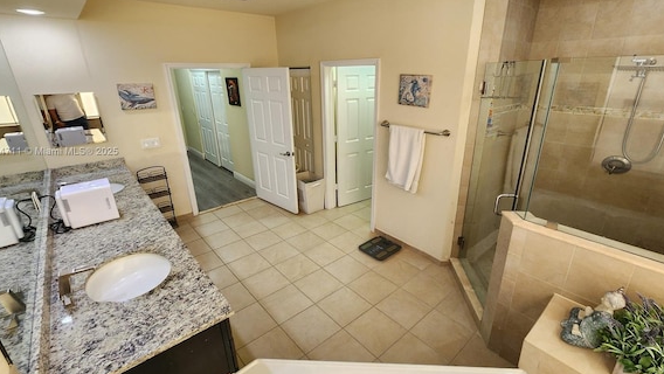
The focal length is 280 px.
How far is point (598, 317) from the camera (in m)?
1.213
